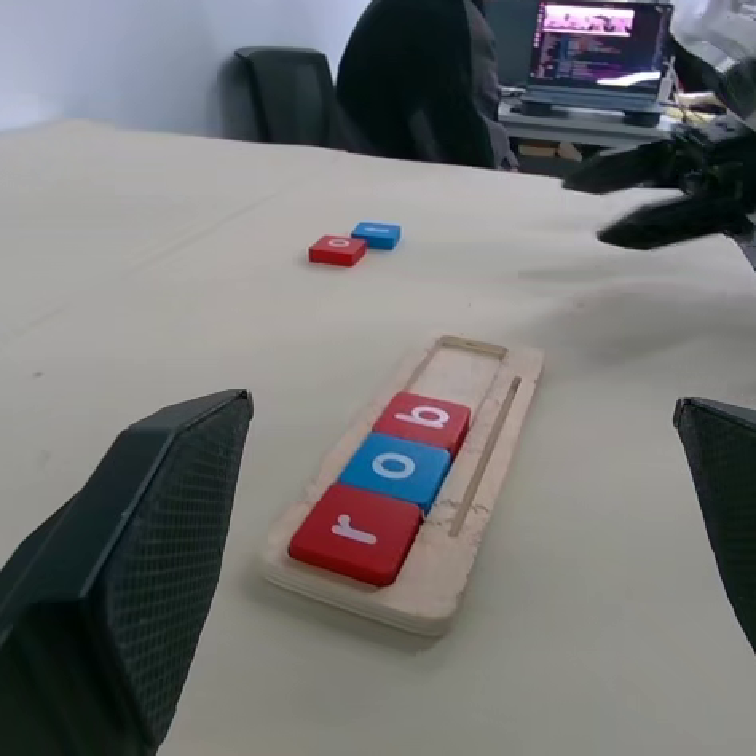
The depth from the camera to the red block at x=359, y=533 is 18.0 cm.
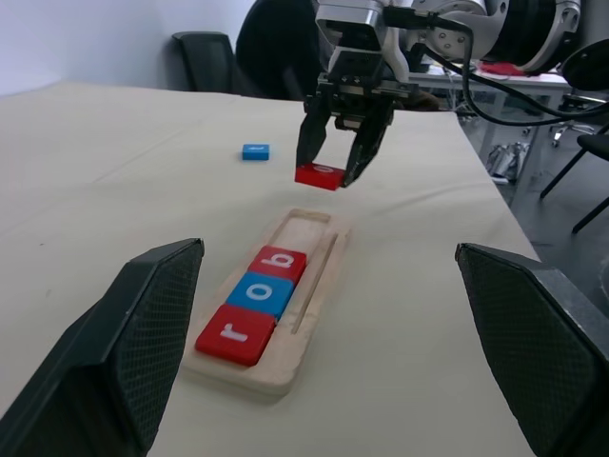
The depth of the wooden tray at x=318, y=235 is 29.5 cm.
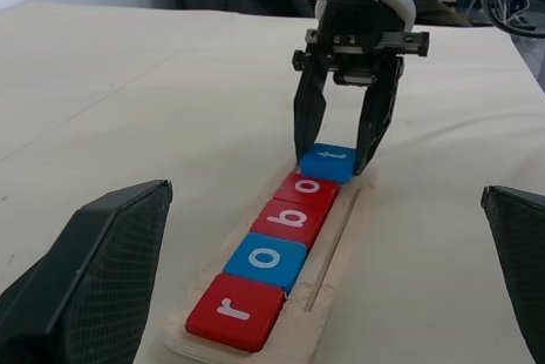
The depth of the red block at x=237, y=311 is 18.3 cm.
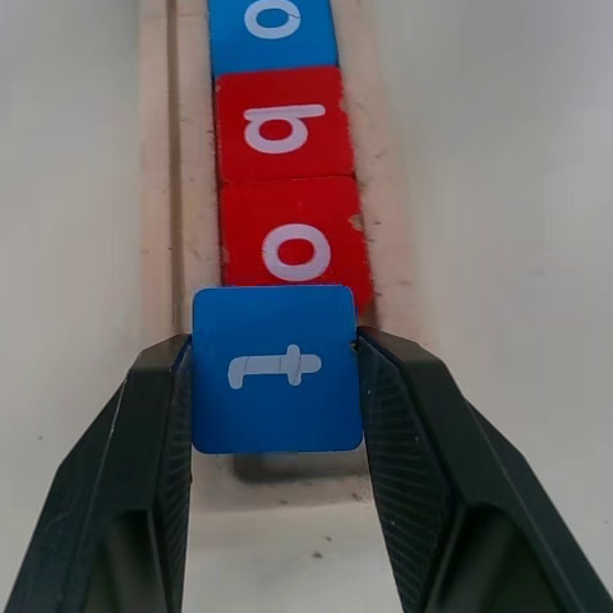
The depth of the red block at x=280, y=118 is 11.7 cm.
